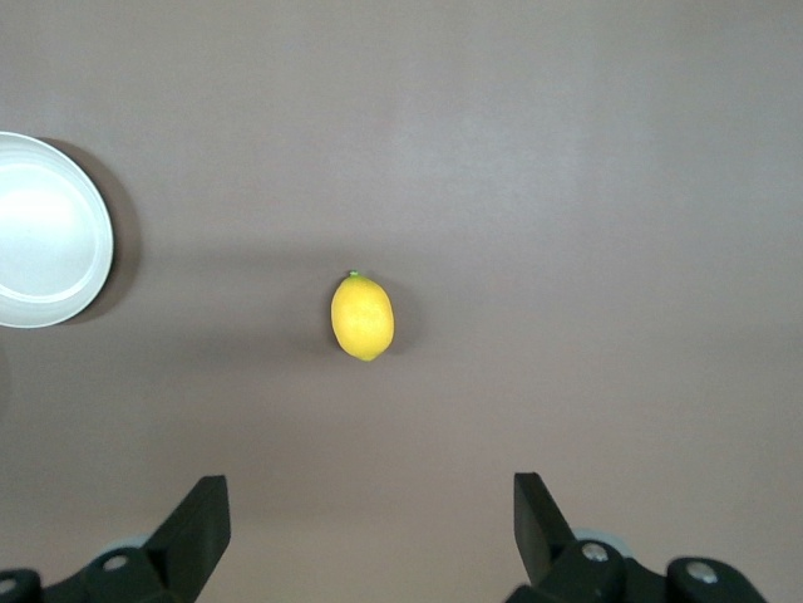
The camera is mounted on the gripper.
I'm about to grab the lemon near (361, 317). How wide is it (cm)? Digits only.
6.6
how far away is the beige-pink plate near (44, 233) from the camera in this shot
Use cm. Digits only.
50.0
